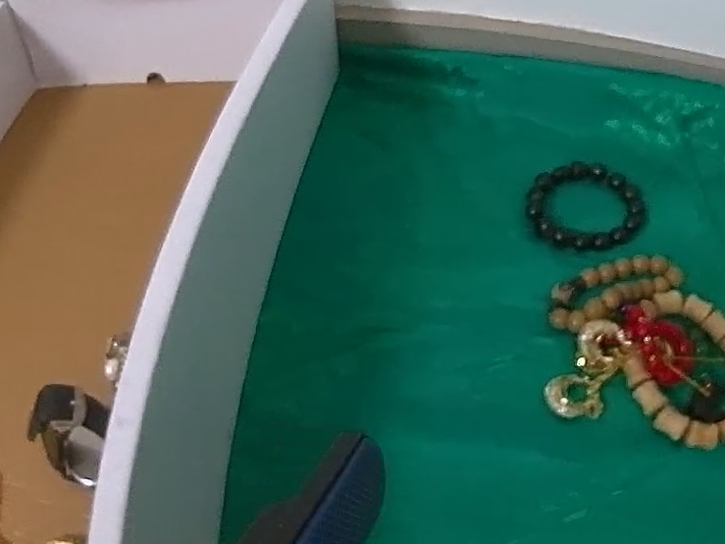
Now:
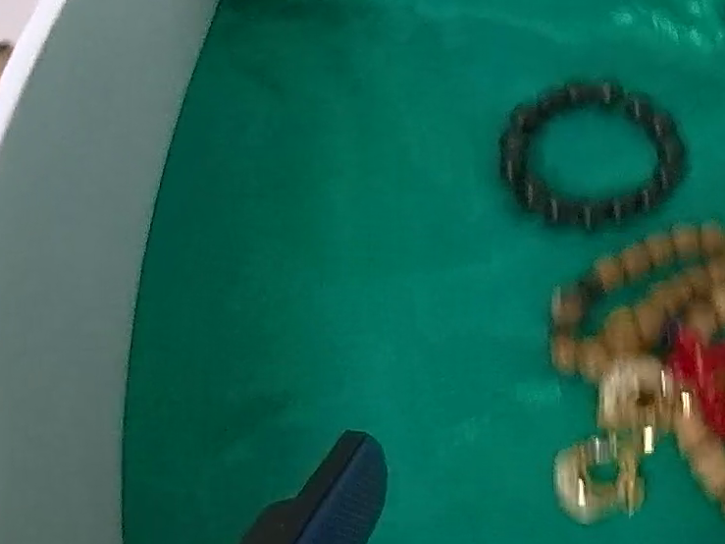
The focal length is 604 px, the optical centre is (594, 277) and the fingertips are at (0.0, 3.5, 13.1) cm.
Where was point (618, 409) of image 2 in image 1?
[589, 348]
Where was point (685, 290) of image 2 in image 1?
[637, 289]
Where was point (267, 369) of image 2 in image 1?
[369, 313]
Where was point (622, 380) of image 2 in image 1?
[592, 332]
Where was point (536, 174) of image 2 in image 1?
[548, 216]
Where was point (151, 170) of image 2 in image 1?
[288, 191]
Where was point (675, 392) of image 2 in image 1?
[626, 344]
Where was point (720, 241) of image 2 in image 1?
[663, 266]
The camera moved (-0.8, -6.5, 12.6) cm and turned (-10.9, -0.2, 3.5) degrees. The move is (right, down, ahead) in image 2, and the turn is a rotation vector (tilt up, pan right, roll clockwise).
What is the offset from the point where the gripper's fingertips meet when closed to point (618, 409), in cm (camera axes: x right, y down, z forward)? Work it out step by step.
Same point in image 1: (589, 348)
Lens distortion: small
Without the rotation = (589, 348) rotated by (10.9, 0.2, -3.5) degrees = (592, 233)
Shift in y = 233 − 409 = -176 px
Pixels from centre = 233 − 277 = -44 px
Depth = (focal length × move down − pixels from centre × move ahead) / shift = (604 × (-6.5) − (-44) × 12.6) / (-176) = (-3926 − (-554.4)) / (-176) = -3371.6 / (-176) = 19.2 cm
Right of the camera = (x − centre x) × depth / focal length = (618 − 594) × 19.2 / 604 = 0.8 cm
Down from the camera = (y − centre y) × depth / focal length = (409 − 277) × 19.2 / 604 = 4.2 cm
Offset = (right, down, depth) − fingertips = (0.8, 4.2, 19.2) − (0.0, 3.5, 13.1) = (0.8, 0.7, 6.1) cm
If I closed now, would that point be between the fingertips? no
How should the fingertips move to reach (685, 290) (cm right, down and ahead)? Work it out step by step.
Same point in image 1: (637, 289)
Lens distortion: small
Without the rotation = (637, 289) rotated by (10.9, 0.2, -3.5) degrees = (637, 170)
Shift in y = 170 − 290 = -120 px
Pixels from centre = 170 − 277 = -107 px
Depth = (focal length × move down − pixels from centre × move ahead) / shift = (604 × (-6.5) − (-107) × 12.6) / (-120) = (-3926 − (-1348.2)) / (-120) = -2577.8 / (-120) = 21.5 cm
Right of the camera = (x − centre x) × depth / focal length = (685 − 594) × 21.5 / 604 = 3.2 cm
Down from the camera = (y − centre y) × depth / focal length = (290 − 277) × 21.5 / 604 = 0.5 cm
Offset = (right, down, depth) − fingertips = (3.2, 0.5, 21.5) − (0.0, 3.5, 13.1) = (3.2, -3.0, 8.4) cm
If I closed now, would that point be between the fingertips? no
